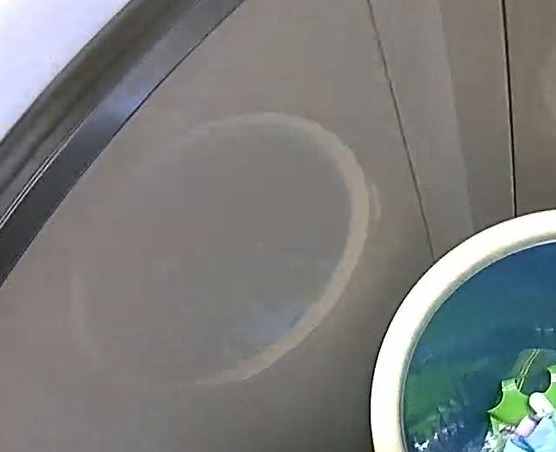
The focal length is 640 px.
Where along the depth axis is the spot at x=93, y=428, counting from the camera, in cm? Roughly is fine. I'd estimate 26 centimeters.
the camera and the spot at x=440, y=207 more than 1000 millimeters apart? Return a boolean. false
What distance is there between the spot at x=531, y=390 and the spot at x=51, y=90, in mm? ~497 millimeters
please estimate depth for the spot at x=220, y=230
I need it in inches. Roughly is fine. Its depth is about 12 inches.
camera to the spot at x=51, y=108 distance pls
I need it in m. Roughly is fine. About 0.20 meters from the camera.
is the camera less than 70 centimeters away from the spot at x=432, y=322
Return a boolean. true
